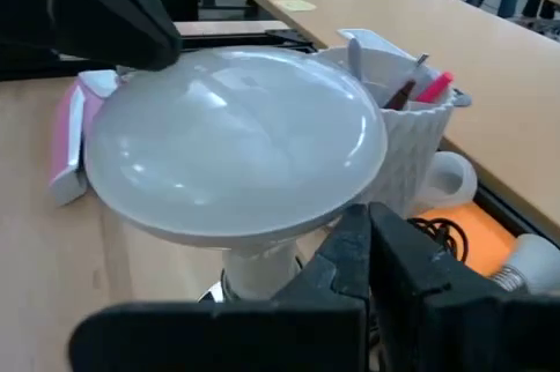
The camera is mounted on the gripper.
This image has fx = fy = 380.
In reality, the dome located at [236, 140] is 8.9 cm wide.
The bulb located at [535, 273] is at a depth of 27.2 cm.
